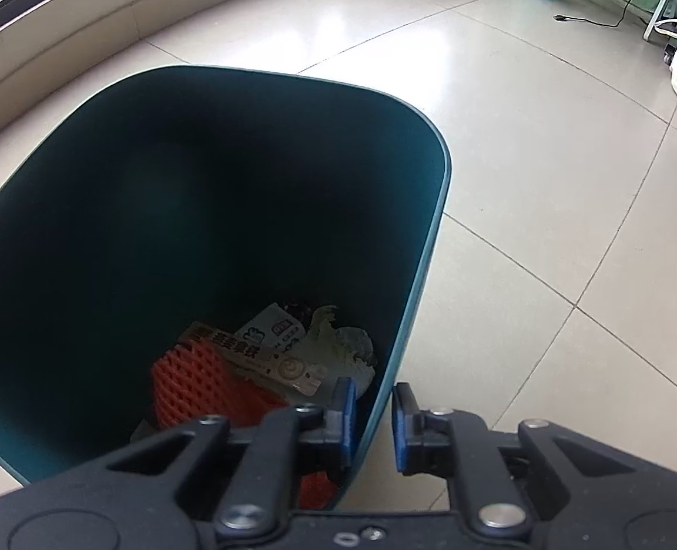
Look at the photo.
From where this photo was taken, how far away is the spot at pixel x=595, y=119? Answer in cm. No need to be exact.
71
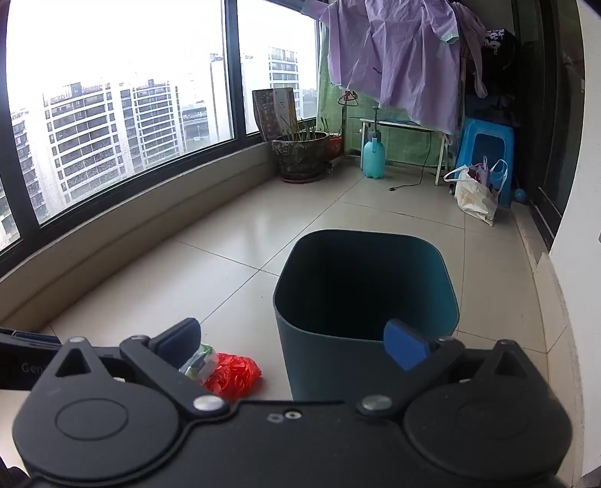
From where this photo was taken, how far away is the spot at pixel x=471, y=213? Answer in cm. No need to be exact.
120
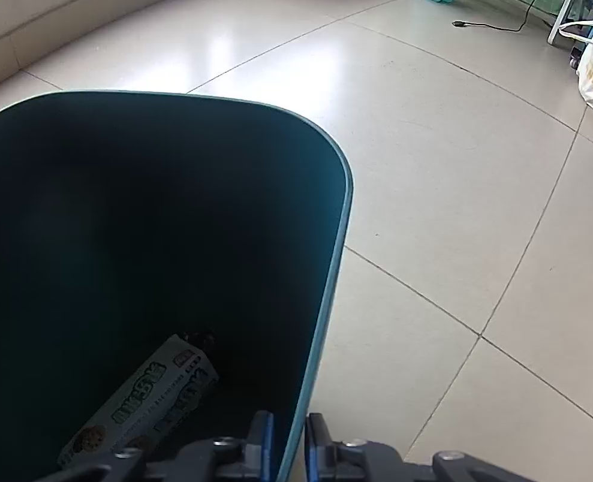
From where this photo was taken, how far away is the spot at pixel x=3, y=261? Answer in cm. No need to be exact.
23
